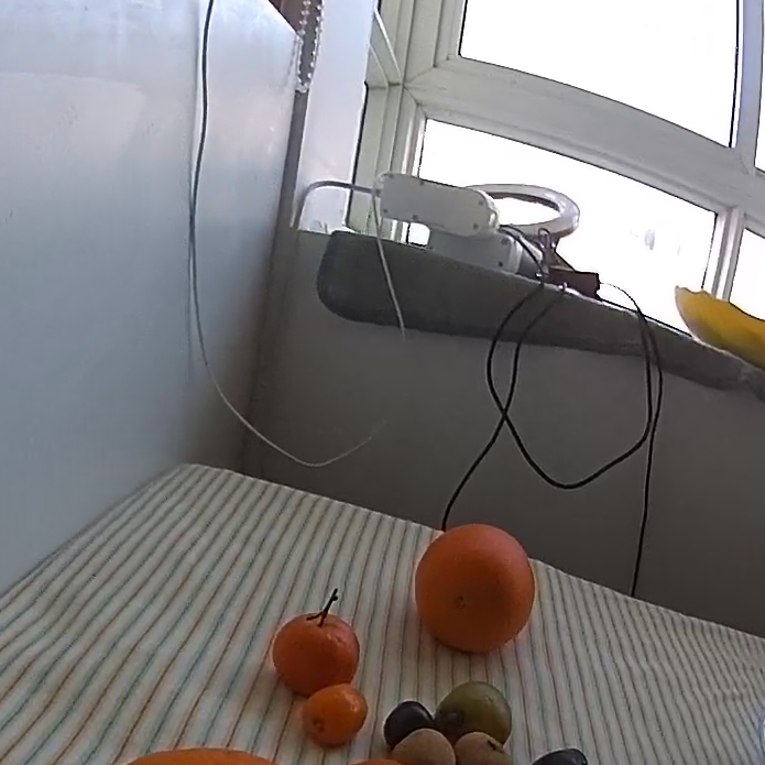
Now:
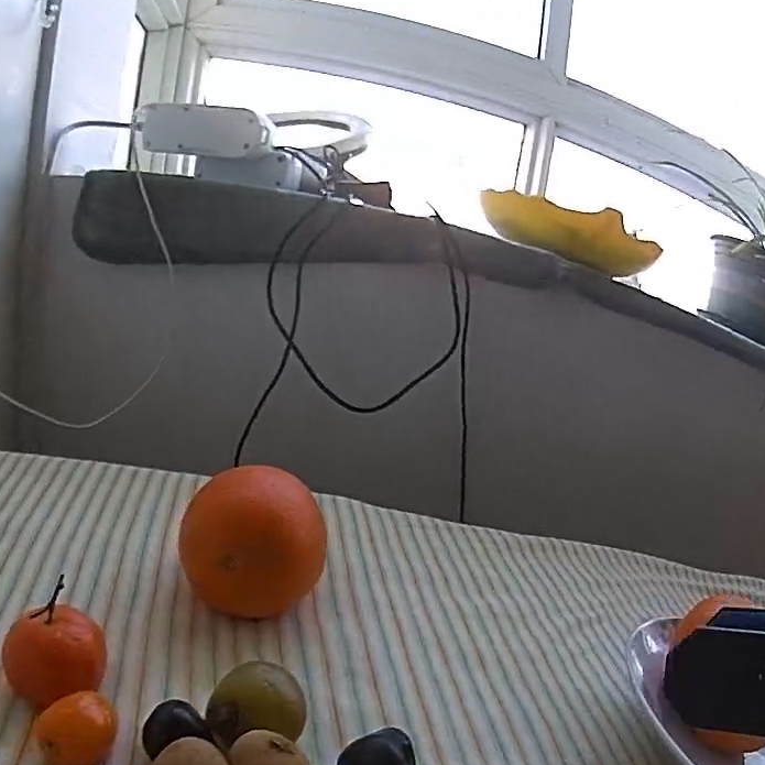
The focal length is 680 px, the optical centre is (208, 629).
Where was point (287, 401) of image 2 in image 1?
[497, 468]
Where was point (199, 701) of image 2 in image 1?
[429, 706]
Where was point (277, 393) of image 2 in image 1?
[489, 460]
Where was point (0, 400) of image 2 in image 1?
[246, 430]
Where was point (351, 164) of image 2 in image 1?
[562, 247]
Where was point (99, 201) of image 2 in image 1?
[342, 261]
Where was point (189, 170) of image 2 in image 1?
[421, 240]
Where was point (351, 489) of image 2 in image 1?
[547, 555]
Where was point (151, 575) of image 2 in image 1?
[386, 602]
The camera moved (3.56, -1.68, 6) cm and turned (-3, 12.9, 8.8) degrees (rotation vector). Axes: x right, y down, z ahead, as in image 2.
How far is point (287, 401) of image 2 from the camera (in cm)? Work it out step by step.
Same point in image 1: (497, 468)
Lens distortion: too large to triangulate
Depth ~ 55.6 cm
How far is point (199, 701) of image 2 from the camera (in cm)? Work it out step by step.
Same point in image 1: (429, 706)
Lens distortion: too large to triangulate
Depth ~ 24.8 cm
